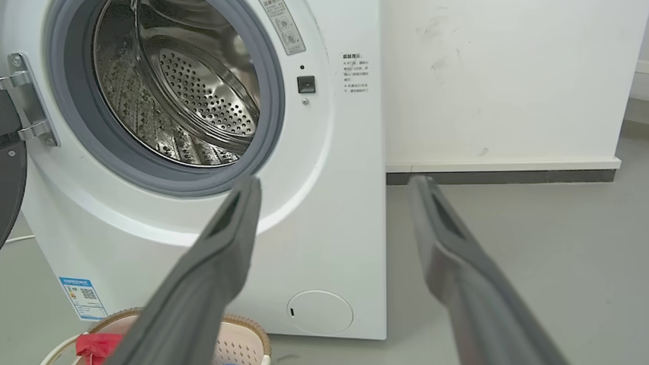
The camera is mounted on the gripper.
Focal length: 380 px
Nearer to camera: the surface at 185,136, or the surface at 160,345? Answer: That would be the surface at 160,345.
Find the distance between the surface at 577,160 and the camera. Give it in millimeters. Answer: Its depth is about 1048mm.
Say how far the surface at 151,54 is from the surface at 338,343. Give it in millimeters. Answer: About 731mm apart.
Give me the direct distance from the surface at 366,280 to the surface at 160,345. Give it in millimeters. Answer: Straight line: 556mm.
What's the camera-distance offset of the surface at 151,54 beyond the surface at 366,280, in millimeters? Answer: Looks like 239mm.
